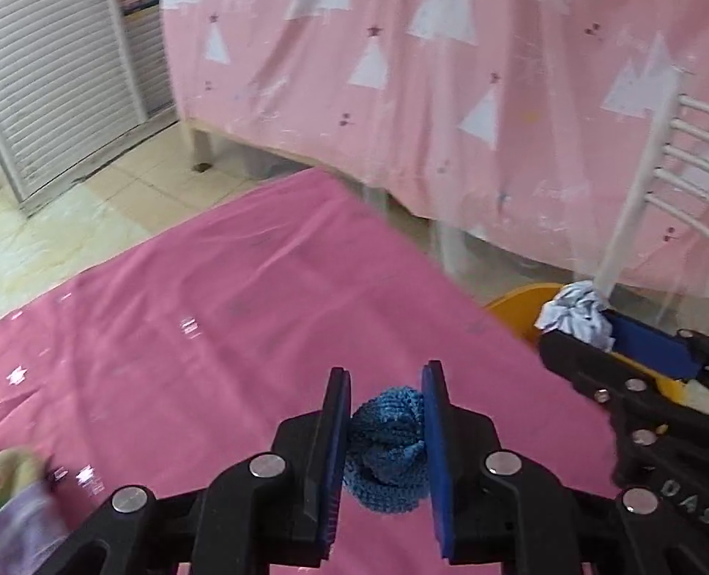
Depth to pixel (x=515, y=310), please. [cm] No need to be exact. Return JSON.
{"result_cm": 44}
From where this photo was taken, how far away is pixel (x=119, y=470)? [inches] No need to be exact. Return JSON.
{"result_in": 8}
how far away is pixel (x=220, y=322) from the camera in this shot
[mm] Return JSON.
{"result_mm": 283}
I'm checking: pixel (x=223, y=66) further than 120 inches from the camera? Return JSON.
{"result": false}
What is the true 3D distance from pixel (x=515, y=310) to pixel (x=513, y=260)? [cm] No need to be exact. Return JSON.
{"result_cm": 84}
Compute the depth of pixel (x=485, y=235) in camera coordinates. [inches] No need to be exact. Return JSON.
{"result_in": 43}
